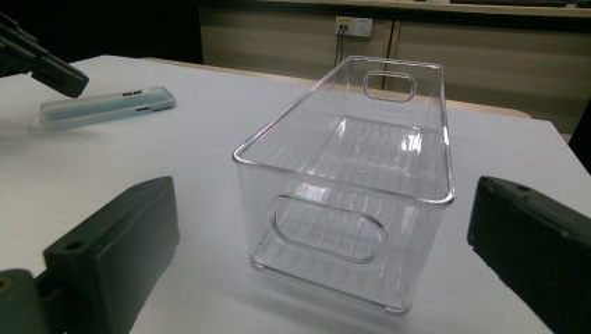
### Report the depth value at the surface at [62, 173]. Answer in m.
Estimated at 0.261 m.

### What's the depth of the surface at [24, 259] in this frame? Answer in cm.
It's about 18.3 cm away.

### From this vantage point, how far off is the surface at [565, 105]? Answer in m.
I'd estimate 1.297 m.

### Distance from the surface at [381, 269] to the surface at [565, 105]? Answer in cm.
Best guess: 164.1 cm.

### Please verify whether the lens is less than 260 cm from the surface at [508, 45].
yes

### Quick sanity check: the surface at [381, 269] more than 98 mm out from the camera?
yes

